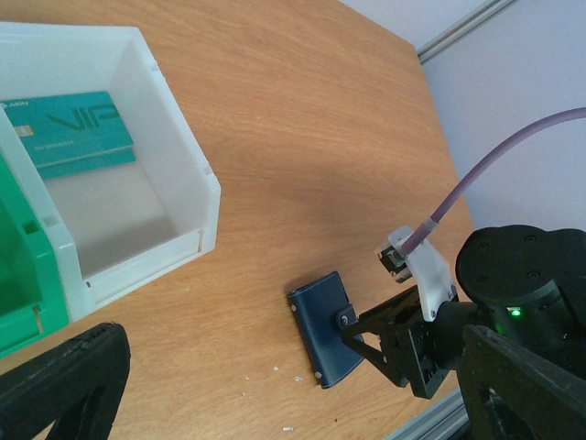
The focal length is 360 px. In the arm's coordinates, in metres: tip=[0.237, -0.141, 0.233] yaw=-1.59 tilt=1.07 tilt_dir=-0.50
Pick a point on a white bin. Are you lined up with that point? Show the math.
White bin: pixel (124, 224)
Spot straight below the gripper: (88, 367)
Error right in the image: about 0.003 m
Error up in the image: about 0.113 m
Image right, in the arm's axes = (cos(yaw), sin(yaw)) = (cos(-1.59), sin(-1.59)) = (-0.019, -1.000)
Image up, in the arm's axes = (-sin(yaw), cos(yaw)) = (1.000, -0.019)
Move = error right * image right + error up * image up = 0.003 * (-0.019, -1.000) + 0.113 * (1.000, -0.019) = (0.113, -0.005) m
Goal = tip + move = (0.237, -0.141) + (0.113, -0.005) = (0.350, -0.146) m
Length of the move = sqrt(0.113^2 + (-0.005)^2) = 0.113 m
Lined up (within 0.02 m)? 0.113 >= 0.02, so no
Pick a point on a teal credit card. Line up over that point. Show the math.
Teal credit card: pixel (70, 133)
Spot straight below the gripper: (88, 367)
Error right in the image: about -0.056 m
Error up in the image: about 0.173 m
Image right, in the arm's axes = (cos(yaw), sin(yaw)) = (cos(-1.59), sin(-1.59)) = (-0.019, -1.000)
Image up, in the arm's axes = (-sin(yaw), cos(yaw)) = (1.000, -0.019)
Move = error right * image right + error up * image up = -0.056 * (-0.019, -1.000) + 0.173 * (1.000, -0.019) = (0.174, 0.053) m
Goal = tip + move = (0.237, -0.141) + (0.174, 0.053) = (0.411, -0.088) m
Length of the move = sqrt(0.174^2 + 0.053^2) = 0.182 m
Lined up before the move (within 0.02 m)? 0.182 >= 0.02, so no
